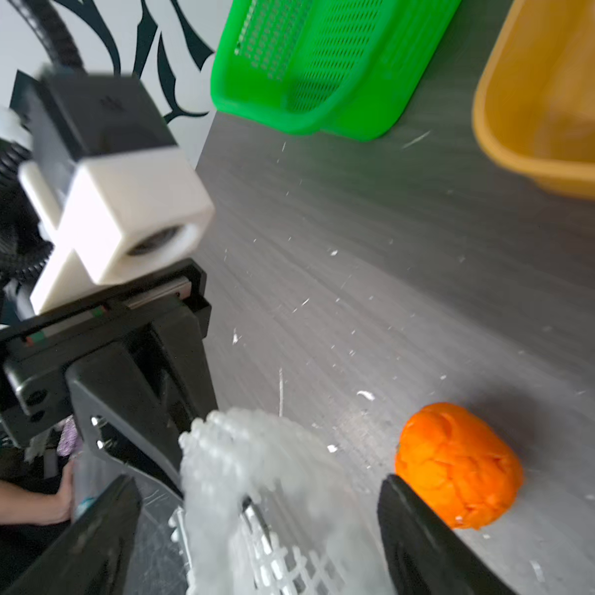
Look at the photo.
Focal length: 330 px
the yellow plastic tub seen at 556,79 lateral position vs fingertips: right 7.4 inches
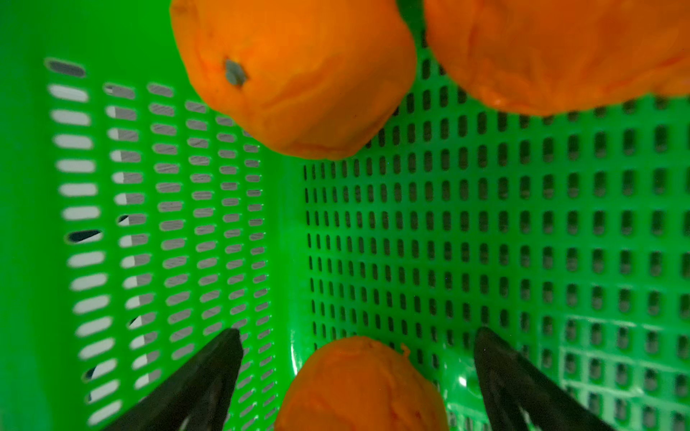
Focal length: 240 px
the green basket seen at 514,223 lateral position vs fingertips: right 2.3 inches
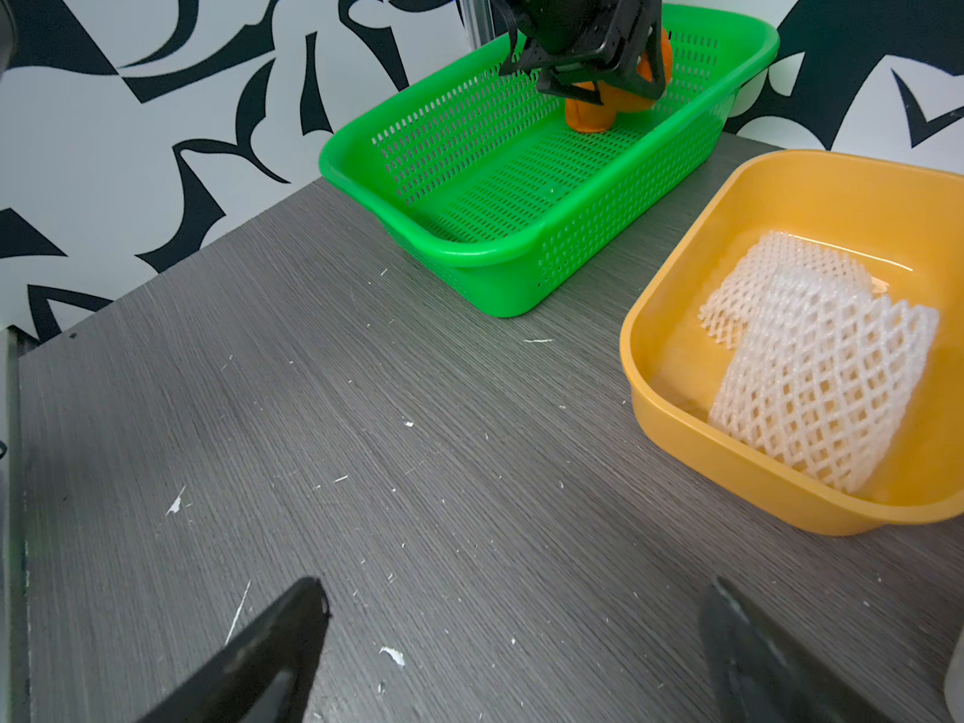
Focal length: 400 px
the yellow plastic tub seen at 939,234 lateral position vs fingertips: right 11.0 inches
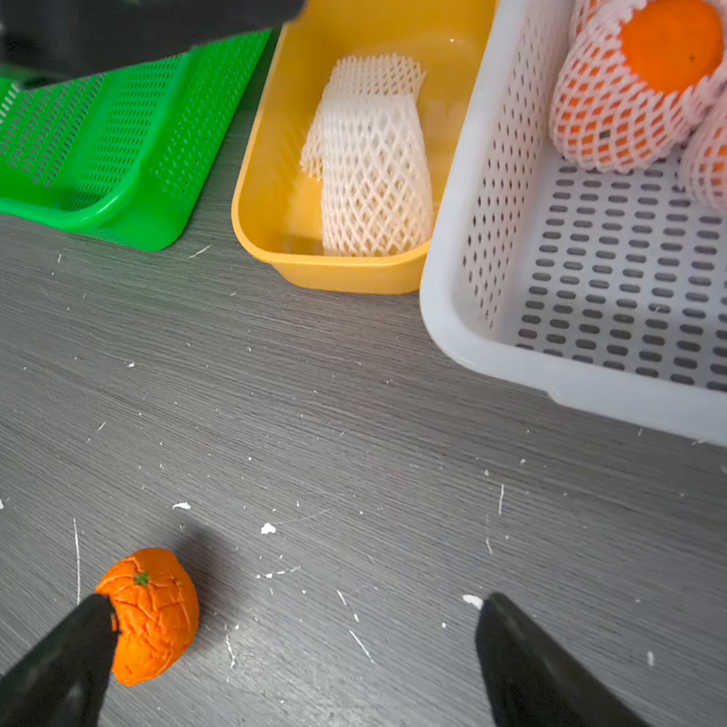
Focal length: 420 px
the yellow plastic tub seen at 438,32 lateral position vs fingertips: right 4.3 inches
